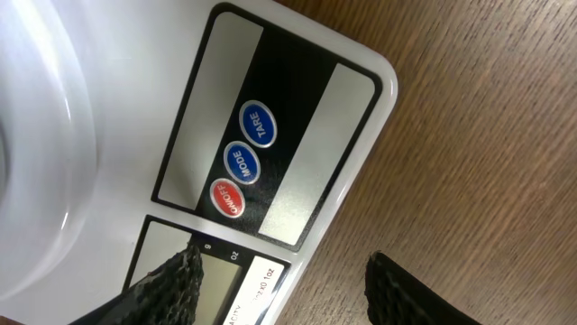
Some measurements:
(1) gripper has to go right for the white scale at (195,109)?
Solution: No
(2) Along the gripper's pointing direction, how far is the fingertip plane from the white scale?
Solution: 0.7 inches
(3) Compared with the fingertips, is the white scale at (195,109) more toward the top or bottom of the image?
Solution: Top
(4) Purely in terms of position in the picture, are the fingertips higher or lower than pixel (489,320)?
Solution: Higher
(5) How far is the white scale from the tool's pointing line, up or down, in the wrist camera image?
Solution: 1.8 inches up
